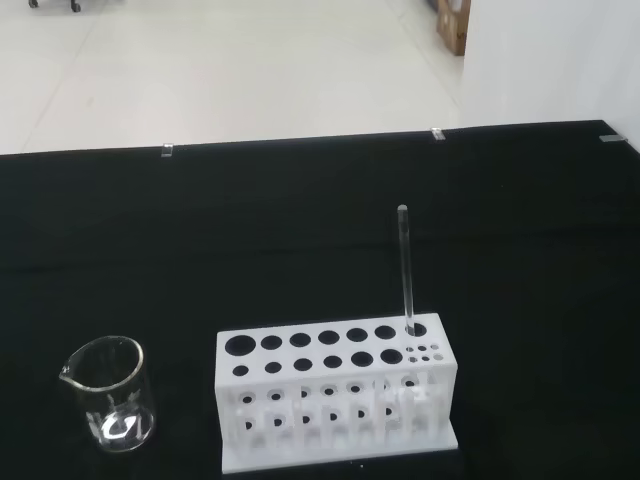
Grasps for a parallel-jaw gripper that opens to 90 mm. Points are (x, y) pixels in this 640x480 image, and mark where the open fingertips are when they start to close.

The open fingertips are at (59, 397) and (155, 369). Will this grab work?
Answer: Yes

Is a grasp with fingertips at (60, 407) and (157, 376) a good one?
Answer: Yes

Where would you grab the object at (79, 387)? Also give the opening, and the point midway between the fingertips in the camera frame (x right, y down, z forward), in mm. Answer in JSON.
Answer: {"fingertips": [[58, 401], [154, 366]], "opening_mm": 90, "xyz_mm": [-206, 137, 590]}

